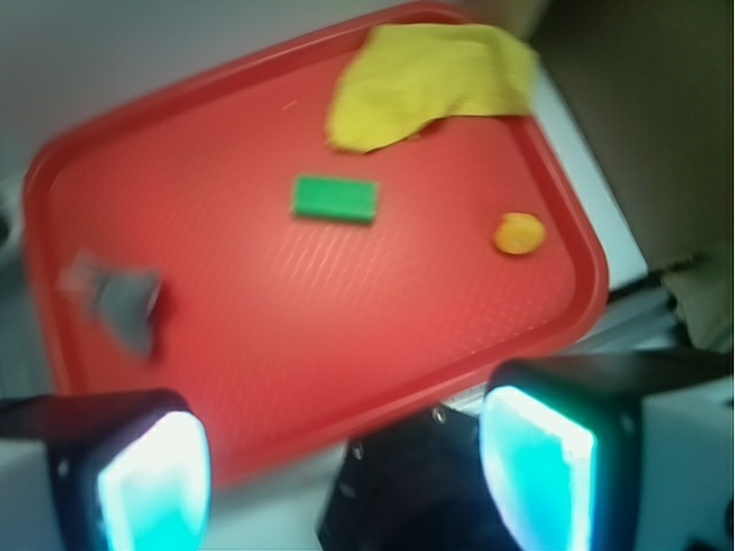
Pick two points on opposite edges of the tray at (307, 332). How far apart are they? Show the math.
True size: about 41.9 cm
Edge pixels: (49, 351), (544, 142)
Size in the image = sqrt((544 - 49)^2 + (351 - 142)^2) = 537 px
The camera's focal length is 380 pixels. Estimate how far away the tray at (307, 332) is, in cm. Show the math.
Depth = focal length * true size / size in the image = 380 * 41.9 / 537 = 29.6 cm
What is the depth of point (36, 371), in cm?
29.0
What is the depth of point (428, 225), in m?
0.30
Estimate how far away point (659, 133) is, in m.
0.24
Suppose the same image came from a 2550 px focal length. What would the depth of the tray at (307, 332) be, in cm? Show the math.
Depth = focal length * true size / size in the image = 2550 * 41.9 / 537 = 199.0 cm
